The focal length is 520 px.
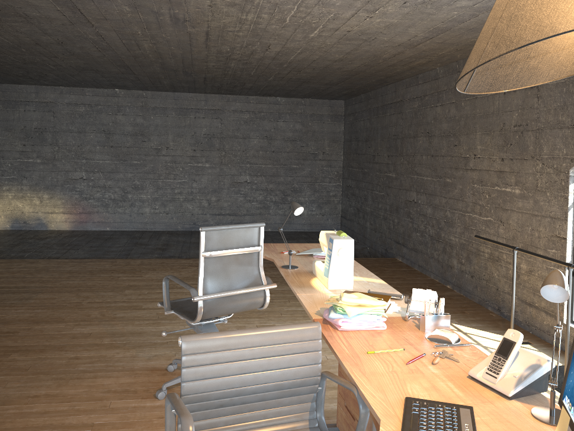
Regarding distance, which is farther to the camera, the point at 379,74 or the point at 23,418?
the point at 379,74

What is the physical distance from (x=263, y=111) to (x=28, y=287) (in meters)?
5.68

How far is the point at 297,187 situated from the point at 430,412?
8802mm

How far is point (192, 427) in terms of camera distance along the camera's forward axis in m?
1.45

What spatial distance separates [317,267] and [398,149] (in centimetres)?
475

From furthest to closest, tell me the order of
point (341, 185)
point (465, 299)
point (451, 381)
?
1. point (341, 185)
2. point (465, 299)
3. point (451, 381)

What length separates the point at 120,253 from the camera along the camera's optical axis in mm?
7669

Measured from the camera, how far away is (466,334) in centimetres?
439

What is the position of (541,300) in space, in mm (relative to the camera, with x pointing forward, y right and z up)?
(4333, 2073, -683)

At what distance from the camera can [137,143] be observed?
31.6ft

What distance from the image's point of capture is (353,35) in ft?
15.0

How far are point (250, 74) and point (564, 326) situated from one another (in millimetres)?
4864

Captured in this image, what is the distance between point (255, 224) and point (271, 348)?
1.45 metres

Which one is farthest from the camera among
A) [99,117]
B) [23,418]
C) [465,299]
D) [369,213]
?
[99,117]

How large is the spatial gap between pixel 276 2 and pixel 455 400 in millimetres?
2944

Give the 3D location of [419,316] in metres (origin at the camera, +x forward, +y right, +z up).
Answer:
(2.33, 0.58, -0.44)

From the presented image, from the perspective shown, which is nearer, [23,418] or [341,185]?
[23,418]

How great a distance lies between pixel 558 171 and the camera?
4.07 meters

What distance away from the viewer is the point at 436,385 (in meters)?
1.68

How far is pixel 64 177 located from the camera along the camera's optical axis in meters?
9.50

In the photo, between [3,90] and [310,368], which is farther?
[3,90]

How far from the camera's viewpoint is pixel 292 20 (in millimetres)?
4095

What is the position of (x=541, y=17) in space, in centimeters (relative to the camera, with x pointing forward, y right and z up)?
(97, 49, 38)
